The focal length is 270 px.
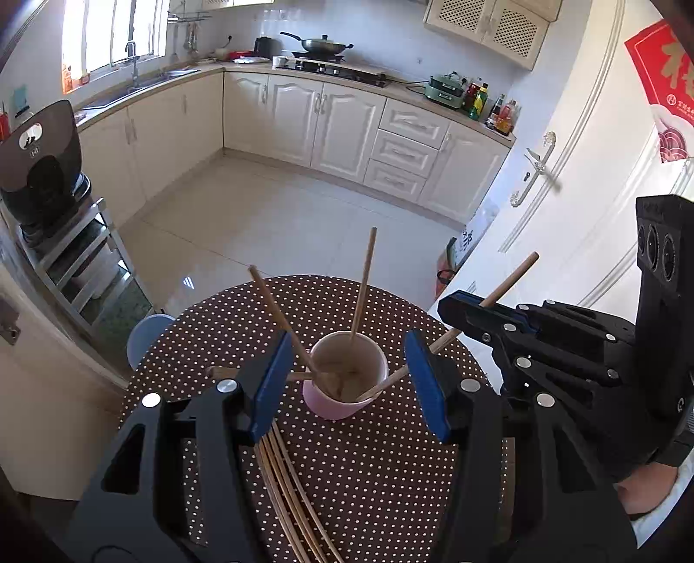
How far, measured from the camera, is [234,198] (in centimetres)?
156.2

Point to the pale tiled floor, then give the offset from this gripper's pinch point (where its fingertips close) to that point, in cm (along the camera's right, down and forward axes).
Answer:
(270, 217), offset (-46.6, -32.7, 138.0)

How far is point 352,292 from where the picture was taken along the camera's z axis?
1.416 feet

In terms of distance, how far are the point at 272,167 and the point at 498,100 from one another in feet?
5.428

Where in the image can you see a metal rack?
(103, 216)

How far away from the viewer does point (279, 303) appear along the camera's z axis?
0.390 m

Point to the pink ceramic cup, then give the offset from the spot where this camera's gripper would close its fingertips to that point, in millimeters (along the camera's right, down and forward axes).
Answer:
[347, 384], offset (-2, 93, 140)

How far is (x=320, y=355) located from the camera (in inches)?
10.08

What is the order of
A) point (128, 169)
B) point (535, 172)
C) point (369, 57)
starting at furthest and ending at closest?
point (369, 57) > point (128, 169) > point (535, 172)

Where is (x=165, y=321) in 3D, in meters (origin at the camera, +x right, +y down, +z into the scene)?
(-0.626, 0.186, 0.745)

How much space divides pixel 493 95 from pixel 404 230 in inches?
49.34

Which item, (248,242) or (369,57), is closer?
(248,242)

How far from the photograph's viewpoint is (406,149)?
1528 millimetres

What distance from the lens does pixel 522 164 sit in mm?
1066

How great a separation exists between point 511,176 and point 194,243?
67.85 inches

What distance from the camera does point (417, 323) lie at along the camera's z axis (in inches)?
16.40

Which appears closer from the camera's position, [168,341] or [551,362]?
[551,362]

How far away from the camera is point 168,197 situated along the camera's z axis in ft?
4.739

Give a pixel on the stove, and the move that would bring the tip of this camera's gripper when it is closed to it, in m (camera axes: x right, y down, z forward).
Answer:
(340, 70), offset (-0.058, -1.298, 1.251)

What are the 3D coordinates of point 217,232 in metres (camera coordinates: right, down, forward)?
(-0.725, -0.188, 1.347)

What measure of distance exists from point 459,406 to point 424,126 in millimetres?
1635
